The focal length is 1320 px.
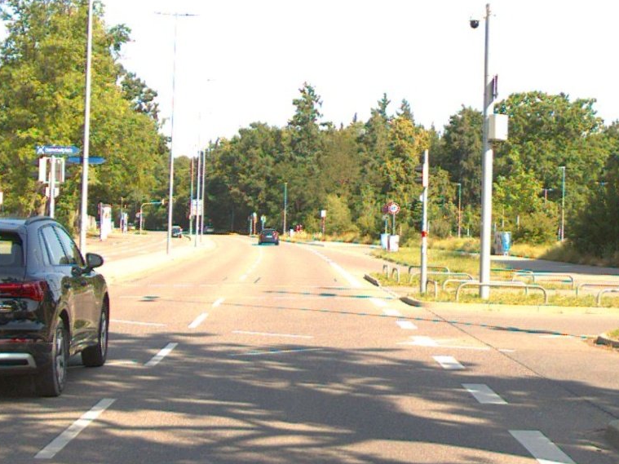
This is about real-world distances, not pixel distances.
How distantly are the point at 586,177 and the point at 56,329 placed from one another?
53974mm

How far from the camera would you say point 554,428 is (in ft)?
34.0

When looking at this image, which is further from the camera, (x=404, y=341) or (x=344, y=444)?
(x=404, y=341)

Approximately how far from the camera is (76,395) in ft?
39.2

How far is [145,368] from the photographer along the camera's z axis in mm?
14247

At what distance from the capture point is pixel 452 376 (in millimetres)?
13874

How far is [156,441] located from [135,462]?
0.94 meters

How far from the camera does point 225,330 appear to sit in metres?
19.8

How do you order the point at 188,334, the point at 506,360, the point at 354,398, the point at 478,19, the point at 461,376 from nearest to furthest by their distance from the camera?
the point at 354,398 < the point at 461,376 < the point at 506,360 < the point at 188,334 < the point at 478,19

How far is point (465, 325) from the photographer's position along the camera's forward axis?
68.9 feet

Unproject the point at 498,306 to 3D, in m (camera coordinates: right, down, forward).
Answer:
(3.82, 1.43, 26.57)

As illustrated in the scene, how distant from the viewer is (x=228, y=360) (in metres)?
15.3

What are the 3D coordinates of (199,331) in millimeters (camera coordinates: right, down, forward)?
(-1639, 1408, 19700)

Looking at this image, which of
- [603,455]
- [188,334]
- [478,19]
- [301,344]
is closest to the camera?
[603,455]

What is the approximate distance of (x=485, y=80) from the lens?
92.3 feet

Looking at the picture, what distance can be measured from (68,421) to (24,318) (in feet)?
3.18

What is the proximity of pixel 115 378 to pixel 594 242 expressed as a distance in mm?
51450

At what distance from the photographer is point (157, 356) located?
15689mm

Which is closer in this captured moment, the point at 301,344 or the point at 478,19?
the point at 301,344

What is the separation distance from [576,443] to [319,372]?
16.1 ft

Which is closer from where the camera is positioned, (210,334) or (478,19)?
(210,334)

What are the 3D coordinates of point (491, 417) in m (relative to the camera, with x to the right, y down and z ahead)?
(1.52, 1.47, 10.95)

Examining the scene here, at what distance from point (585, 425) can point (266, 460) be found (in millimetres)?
3115
